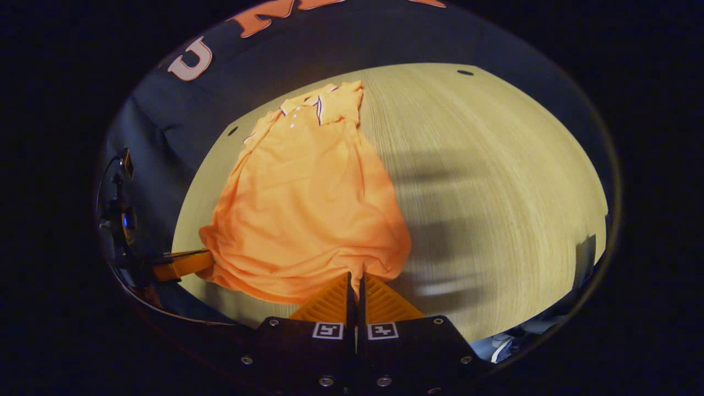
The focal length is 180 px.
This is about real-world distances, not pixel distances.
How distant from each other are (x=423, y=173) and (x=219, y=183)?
364 millimetres

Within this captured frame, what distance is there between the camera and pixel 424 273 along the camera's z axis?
0.381 ft

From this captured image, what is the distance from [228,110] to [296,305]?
0.782 meters

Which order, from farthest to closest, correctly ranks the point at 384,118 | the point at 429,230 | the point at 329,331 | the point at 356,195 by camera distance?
the point at 384,118 > the point at 356,195 > the point at 429,230 > the point at 329,331

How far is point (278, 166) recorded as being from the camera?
0.726ft

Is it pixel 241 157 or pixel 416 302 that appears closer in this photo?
pixel 416 302

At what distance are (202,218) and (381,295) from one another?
1.164ft

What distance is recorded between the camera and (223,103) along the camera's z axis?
43.8cm

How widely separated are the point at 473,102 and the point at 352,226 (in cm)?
28.3

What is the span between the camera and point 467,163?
0.483 feet

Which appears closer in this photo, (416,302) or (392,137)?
(416,302)

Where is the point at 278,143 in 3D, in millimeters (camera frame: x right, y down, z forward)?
(-122, -109, 255)

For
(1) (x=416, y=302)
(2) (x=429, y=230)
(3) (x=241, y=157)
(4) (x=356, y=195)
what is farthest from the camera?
(3) (x=241, y=157)

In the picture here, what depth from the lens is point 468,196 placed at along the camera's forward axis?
132 mm

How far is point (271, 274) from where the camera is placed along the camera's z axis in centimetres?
14.5

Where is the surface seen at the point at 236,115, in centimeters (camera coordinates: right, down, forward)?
(-47.6, -40.4, 51.8)

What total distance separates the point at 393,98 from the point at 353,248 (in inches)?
10.52

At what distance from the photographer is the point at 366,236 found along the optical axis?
14.0 centimetres

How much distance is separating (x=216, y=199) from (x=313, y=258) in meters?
0.259

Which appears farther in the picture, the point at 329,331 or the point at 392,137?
the point at 392,137

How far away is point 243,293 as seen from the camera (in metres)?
0.155

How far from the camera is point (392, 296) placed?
9.8 cm

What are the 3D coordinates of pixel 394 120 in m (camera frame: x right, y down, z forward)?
(0.056, -0.125, 0.209)
